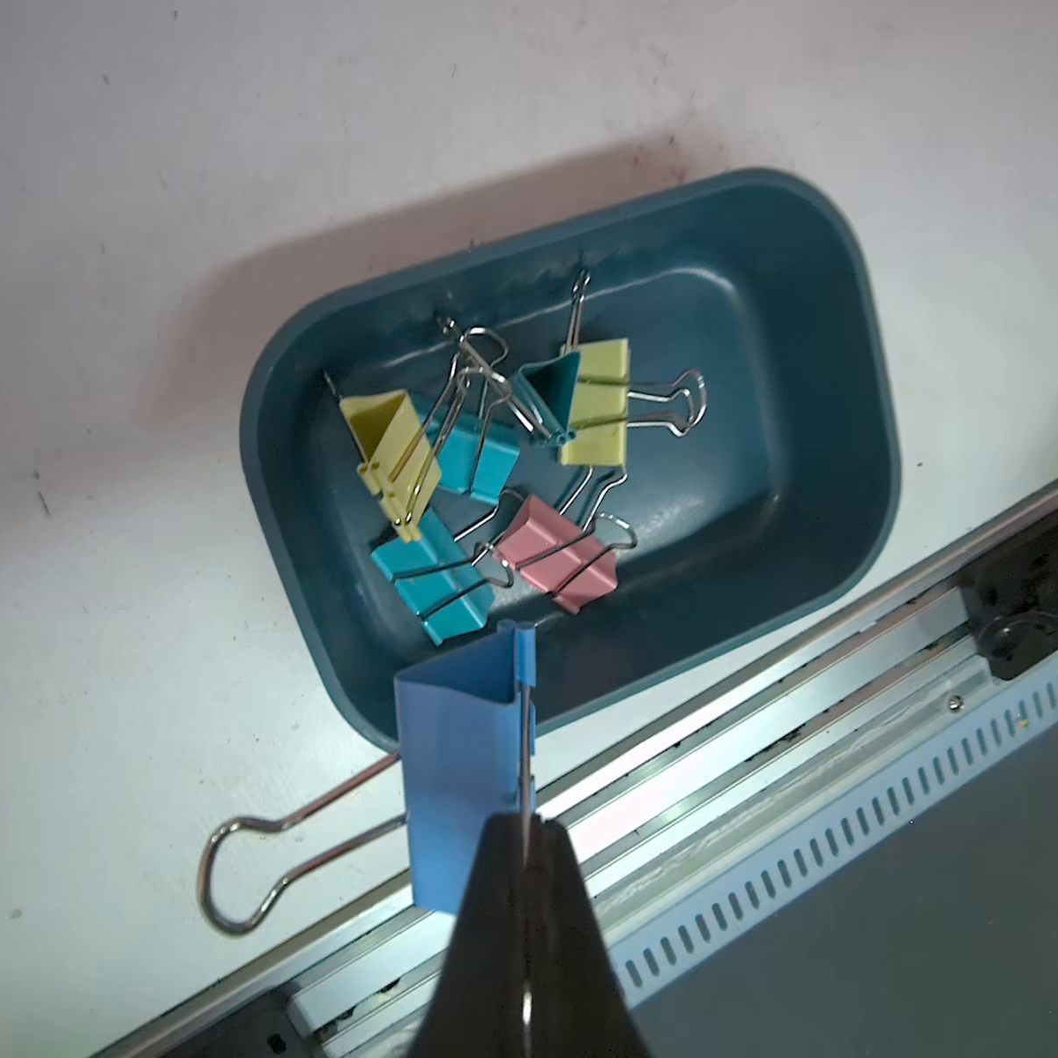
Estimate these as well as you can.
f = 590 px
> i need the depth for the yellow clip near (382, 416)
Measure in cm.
About 21.2 centimetres.
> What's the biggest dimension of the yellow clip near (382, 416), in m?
It's 0.053 metres long.
